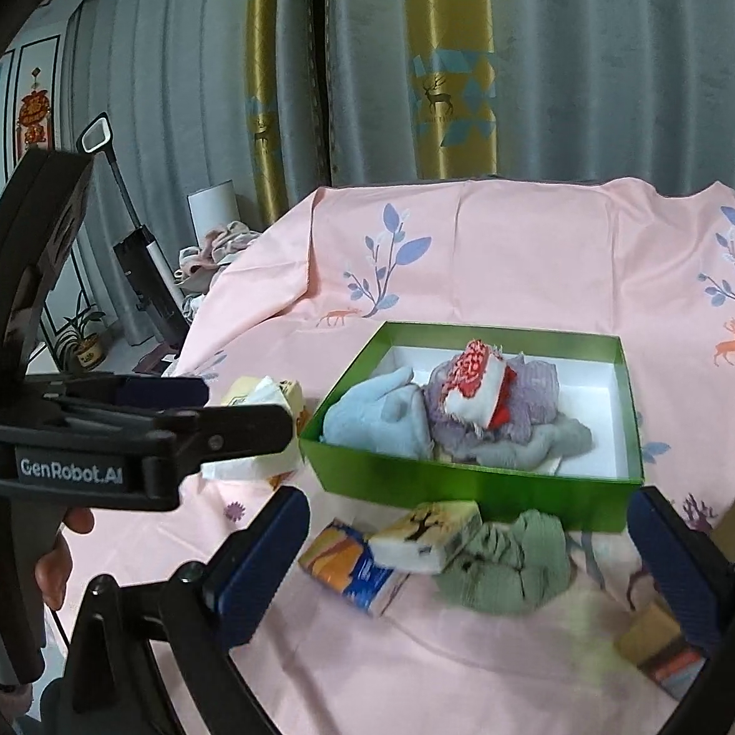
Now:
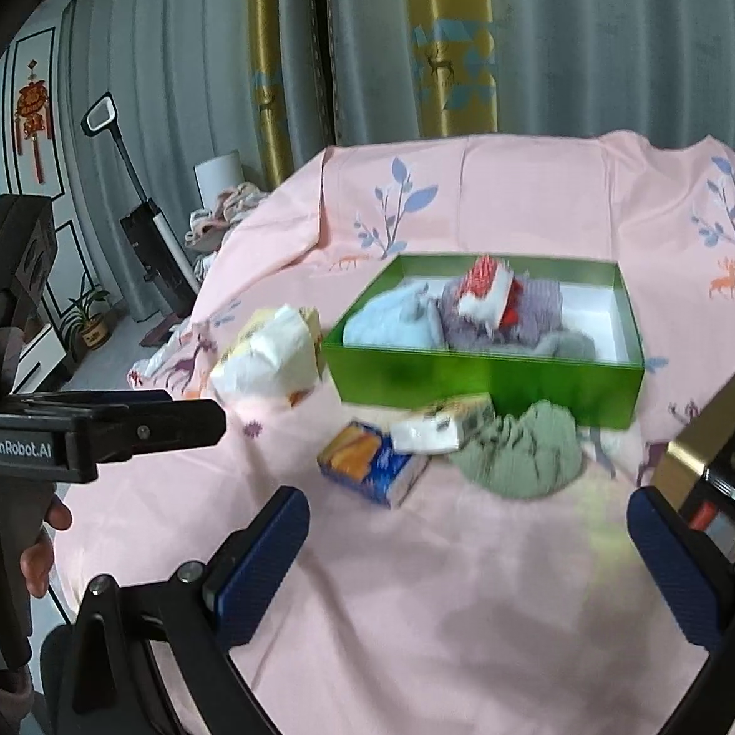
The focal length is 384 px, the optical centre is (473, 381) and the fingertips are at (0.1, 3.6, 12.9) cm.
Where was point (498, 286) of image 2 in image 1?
[489, 382]
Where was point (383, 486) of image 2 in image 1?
[364, 601]
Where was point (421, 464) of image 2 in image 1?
[404, 576]
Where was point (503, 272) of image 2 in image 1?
[495, 364]
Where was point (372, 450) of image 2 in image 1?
[353, 559]
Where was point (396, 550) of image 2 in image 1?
[379, 659]
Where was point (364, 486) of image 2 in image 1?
[345, 597]
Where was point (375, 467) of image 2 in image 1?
[356, 578]
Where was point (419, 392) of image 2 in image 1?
[403, 490]
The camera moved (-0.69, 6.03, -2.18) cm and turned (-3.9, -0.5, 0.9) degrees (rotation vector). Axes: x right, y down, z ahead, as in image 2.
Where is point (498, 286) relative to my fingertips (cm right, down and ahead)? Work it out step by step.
Same point in image 1: (489, 382)
Lens distortion: small
Without the rotation = (489, 382) rotated by (3.9, 0.5, -0.9) degrees = (492, 356)
Parallax in y = 356 - 286 = 70 px
Pixels from centre = 356 - 381 = -25 px
Depth = (focal length * move down - pixels from centre * move ahead) / parallax = (384 * 6.03 - (-25) * (-2.18)) / 70 = (2315.52 - 54.5) / 70 = 2261.02 / 70 = 32.3 cm
Right of the camera = (x - centre x) * depth / focal length = (498 - 473) * 32.3 / 384 = 2.1 cm
Down from the camera = (y - centre y) * depth / focal length = (286 - 381) * 32.3 / 384 = -8.0 cm
From the fingertips = (right, down, depth) - fingertips = (2.1, -8.0, 32.3) - (0.1, 3.6, 12.9) = (2.0, -11.6, 19.4) cm
Between the fingers? no
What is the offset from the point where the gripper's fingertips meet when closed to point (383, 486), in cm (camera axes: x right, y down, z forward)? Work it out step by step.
Same point in image 1: (364, 601)
Lens distortion: too large to triangulate
Estimated depth ~ 25.2 cm
Right of the camera ~ -6.2 cm
Down from the camera ~ 7.3 cm
From the fingertips = (right, down, depth) - fingertips = (-6.2, 7.3, 25.2) - (0.1, 3.6, 12.9) = (-6.3, 3.7, 12.3) cm
Between the fingers? no
